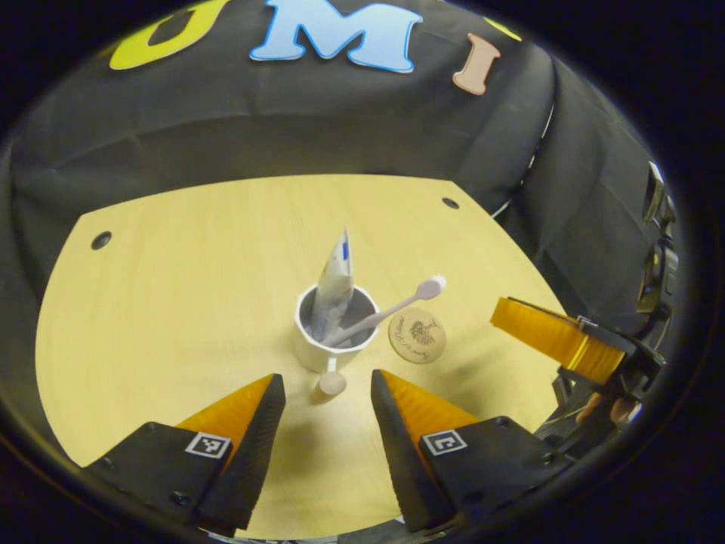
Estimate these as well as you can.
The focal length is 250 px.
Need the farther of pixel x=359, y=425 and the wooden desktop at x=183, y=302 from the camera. The wooden desktop at x=183, y=302
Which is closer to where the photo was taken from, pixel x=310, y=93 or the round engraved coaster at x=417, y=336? The round engraved coaster at x=417, y=336
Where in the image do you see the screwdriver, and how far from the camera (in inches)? Not found
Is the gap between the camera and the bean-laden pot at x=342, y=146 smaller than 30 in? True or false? Not in this picture
